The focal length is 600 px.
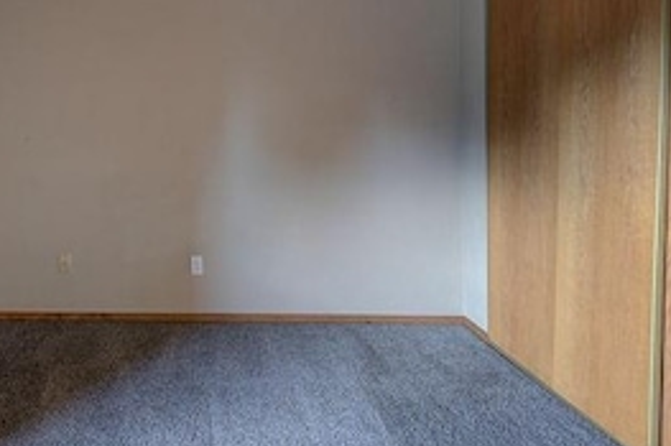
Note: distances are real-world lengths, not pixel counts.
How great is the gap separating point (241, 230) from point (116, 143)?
36.8 inches

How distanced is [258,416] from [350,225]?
1.48 metres

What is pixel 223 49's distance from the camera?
3453mm

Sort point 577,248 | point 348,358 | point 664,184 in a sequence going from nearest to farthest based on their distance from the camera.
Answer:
point 664,184 < point 577,248 < point 348,358

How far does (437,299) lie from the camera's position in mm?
3923

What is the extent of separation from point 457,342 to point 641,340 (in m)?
1.27

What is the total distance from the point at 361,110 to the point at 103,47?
162cm

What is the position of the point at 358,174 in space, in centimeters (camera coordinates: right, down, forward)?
(10, -32, 371)

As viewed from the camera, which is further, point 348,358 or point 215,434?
point 348,358

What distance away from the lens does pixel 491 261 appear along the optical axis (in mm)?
3620

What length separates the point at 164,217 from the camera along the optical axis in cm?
357

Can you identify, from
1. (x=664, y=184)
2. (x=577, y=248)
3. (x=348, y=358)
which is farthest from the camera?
(x=348, y=358)

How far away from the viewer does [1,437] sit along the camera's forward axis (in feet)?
7.24

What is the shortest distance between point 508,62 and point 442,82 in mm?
558

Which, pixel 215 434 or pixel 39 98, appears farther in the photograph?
pixel 39 98

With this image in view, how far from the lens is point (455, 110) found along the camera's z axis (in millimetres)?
3753

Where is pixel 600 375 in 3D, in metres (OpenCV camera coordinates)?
(0.98, 0.55, 2.70)

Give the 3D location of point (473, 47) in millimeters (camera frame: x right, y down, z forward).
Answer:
(770, -1061, 3594)

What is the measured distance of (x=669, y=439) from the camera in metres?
2.38

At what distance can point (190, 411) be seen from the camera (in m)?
2.55

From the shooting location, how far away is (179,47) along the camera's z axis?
340 cm

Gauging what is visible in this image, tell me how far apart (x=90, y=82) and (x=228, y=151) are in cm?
94
